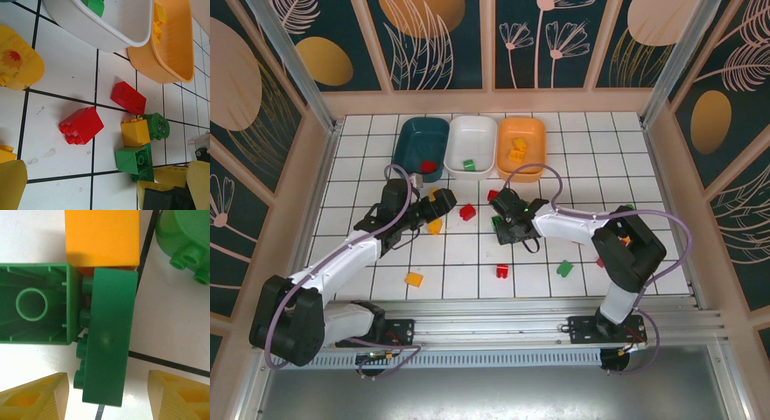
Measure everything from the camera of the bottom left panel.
(1) need width of the green slab at column 106, row 337
[centimeters]
Solution: Approx. 1.9 cm.
(2) Longest visible extent of the green slab at column 106, row 337 (centimeters)?
Solution: Approx. 6.2 cm.
